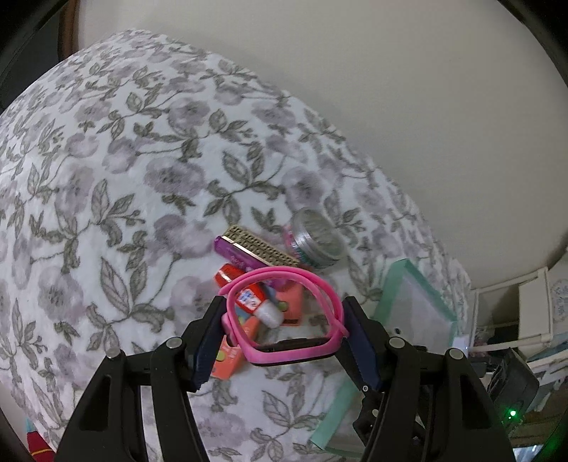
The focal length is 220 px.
### How much distance separates the camera from the point near (288, 316)? Report lengths in cm. A rough figure will do.
About 21 cm.

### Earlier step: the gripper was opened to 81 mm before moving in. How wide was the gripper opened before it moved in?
81 mm

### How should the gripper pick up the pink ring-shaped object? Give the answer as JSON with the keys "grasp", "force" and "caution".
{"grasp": "close the two fingers on opposite sides of the rim", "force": "gentle", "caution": "avoid knocking the small items just behind it"}

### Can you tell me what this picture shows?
A black two-fingered gripper reaches toward a pink ring-shaped object, with a few small colourful items and a green-rimmed object nearby on grey floral fabric.

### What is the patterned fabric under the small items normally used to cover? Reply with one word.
Bed

